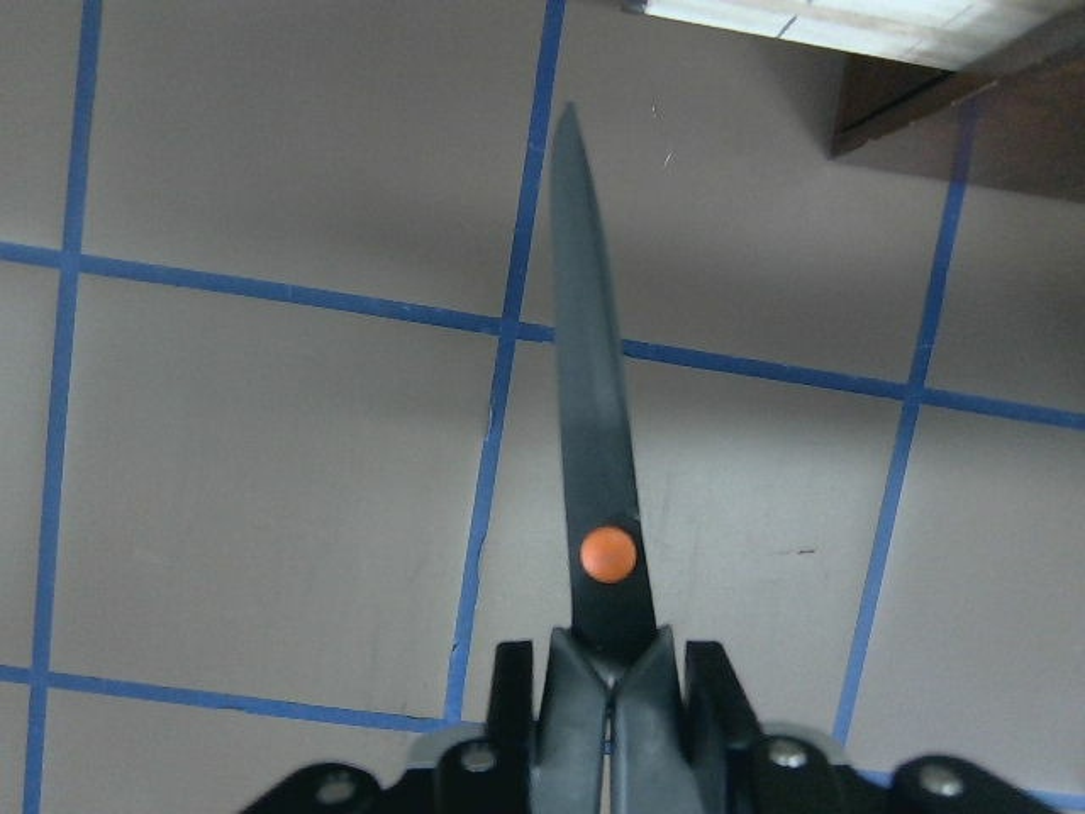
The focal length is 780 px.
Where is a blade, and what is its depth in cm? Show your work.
Location: (612, 614)
Opposite edges: (559, 389), (623, 381)
Apparent size = √((623 − 559)² + (389 − 381)²) = 64 px
True size ≈ 1.3 cm
Depth = focal length × true size / apparent size = 780 × 1.3 / 64 = 15.8 cm
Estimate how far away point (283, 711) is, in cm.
46.5
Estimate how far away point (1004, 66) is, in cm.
27.9
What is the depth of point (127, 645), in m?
0.456
